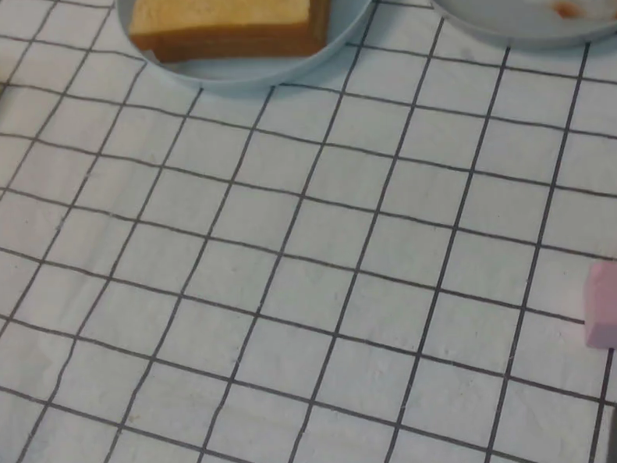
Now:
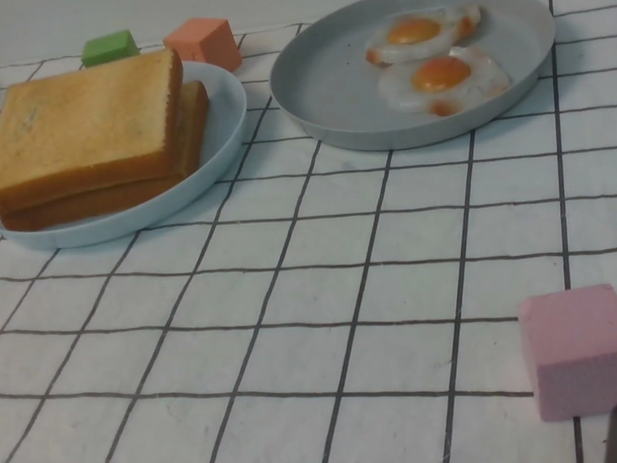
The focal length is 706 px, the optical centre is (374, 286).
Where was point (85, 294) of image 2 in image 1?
[232, 144]
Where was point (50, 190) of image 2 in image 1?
[201, 37]
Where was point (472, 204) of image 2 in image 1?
[571, 129]
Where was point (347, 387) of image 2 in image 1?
[444, 285]
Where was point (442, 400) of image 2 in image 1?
[515, 312]
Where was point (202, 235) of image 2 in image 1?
[331, 104]
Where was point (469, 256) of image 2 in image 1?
[558, 183]
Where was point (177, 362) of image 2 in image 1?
[312, 231]
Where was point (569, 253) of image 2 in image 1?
out of view
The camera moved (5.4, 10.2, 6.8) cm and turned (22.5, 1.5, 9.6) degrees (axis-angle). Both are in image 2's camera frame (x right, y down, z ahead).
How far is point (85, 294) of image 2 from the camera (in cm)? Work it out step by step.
Match in image 1: (232, 144)
Lens distortion: small
Corrected for the turn = (232, 144) rotated by (-22.5, -1.5, -9.6) degrees = (213, 451)
Shift in y = 451 - 294 = 157 px
Pixels from centre = 451 - 286 = 165 px
Depth = (focal length * move down - pixels from centre * move ahead) / shift = (706 * 10.2 - 165 * 6.8) / 157 = (7201.2 - 1122) / 157 = 6079.2 / 157 = 38.7 cm
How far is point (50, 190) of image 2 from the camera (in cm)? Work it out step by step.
Match in image 1: (201, 37)
Lens distortion: small
Corrected for the turn = (201, 37) rotated by (-22.5, -1.5, -9.6) degrees = (175, 354)
Shift in y = 354 - 190 = 164 px
Pixels from centre = 354 - 286 = 68 px
Depth = (focal length * move down - pixels from centre * move ahead) / shift = (706 * 10.2 - 68 * 6.8) / 164 = (7201.2 - 462.4) / 164 = 6738.8 / 164 = 41.1 cm
